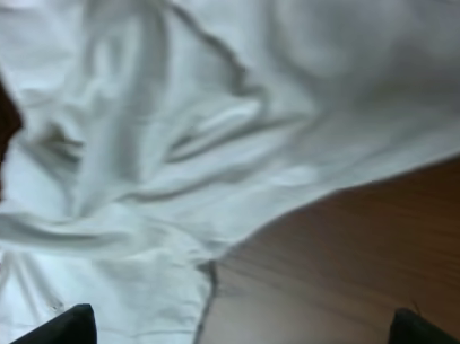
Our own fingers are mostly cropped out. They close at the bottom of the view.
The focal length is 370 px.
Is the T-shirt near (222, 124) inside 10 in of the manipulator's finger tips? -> yes
